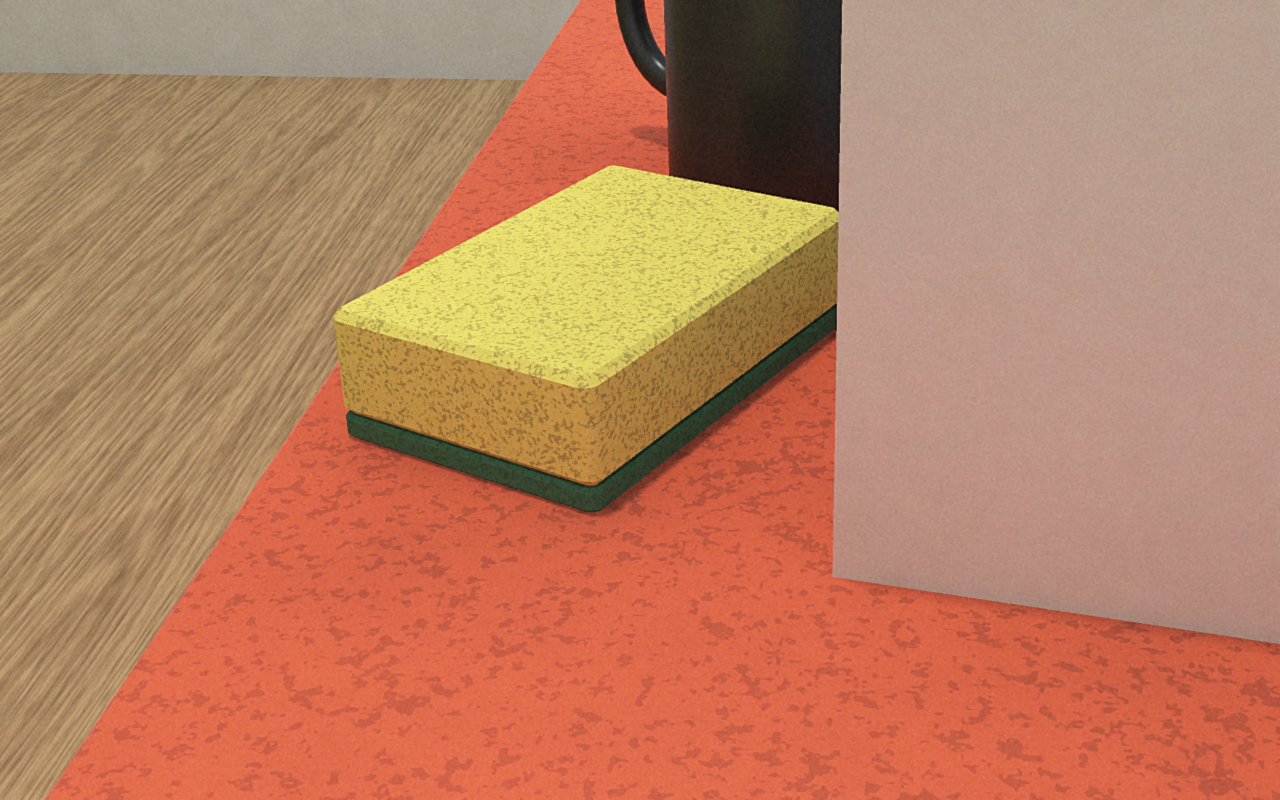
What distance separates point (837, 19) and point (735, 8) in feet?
0.094

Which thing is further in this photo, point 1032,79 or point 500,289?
point 500,289

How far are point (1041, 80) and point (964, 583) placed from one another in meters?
0.100

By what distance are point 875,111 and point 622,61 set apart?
0.383 meters

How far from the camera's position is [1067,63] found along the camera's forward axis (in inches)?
11.05

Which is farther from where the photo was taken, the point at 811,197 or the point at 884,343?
the point at 811,197

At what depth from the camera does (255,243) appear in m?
2.406

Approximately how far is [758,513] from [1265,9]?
0.482 feet

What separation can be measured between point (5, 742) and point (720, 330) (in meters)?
1.212

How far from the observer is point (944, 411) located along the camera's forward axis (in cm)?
31.6

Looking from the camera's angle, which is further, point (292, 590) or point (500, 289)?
point (500, 289)

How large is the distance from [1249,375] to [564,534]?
5.50 inches

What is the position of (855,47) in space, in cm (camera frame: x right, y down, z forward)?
(3.6, -6.0, 29.1)

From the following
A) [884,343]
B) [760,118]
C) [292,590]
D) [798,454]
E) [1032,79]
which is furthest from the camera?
[760,118]

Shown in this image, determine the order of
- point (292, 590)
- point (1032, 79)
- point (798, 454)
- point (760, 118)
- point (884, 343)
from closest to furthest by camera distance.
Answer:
1. point (1032, 79)
2. point (884, 343)
3. point (292, 590)
4. point (798, 454)
5. point (760, 118)

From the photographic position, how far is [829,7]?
0.480 m

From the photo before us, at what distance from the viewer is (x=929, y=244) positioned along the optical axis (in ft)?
0.993

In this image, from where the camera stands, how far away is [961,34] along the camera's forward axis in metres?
0.284

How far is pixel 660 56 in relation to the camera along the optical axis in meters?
0.565

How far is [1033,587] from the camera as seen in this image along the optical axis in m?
0.327

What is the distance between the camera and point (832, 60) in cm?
48.8

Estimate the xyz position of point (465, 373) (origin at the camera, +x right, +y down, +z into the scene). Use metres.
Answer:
(-0.037, -0.006, 0.369)

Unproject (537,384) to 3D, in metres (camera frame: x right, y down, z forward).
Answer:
(-0.021, -0.003, 0.358)
